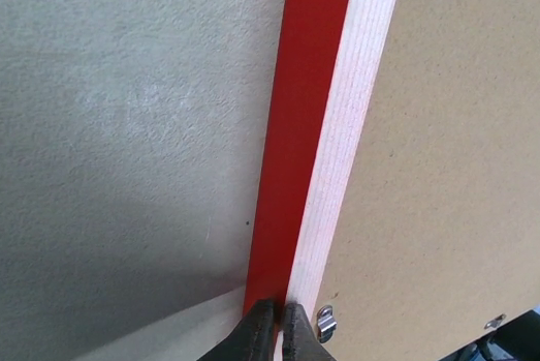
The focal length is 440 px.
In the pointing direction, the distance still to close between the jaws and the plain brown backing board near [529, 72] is 9.1 cm.
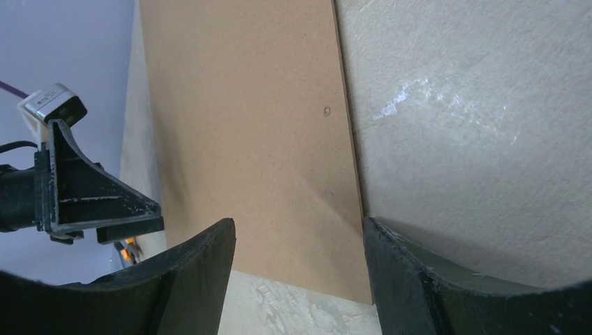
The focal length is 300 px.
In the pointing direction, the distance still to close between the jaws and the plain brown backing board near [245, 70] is 12.2 cm.
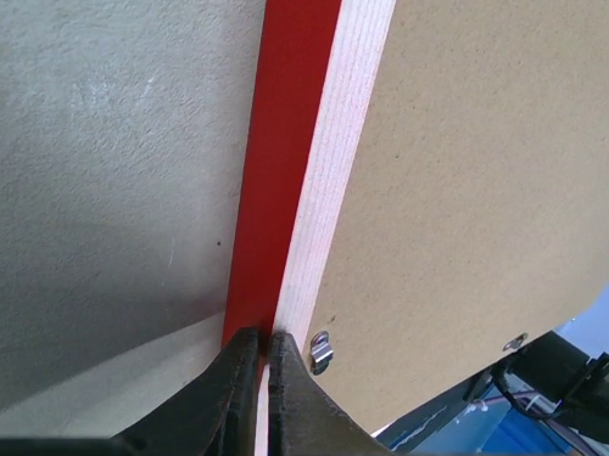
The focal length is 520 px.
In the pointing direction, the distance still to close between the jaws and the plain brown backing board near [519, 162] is 8.4 cm.
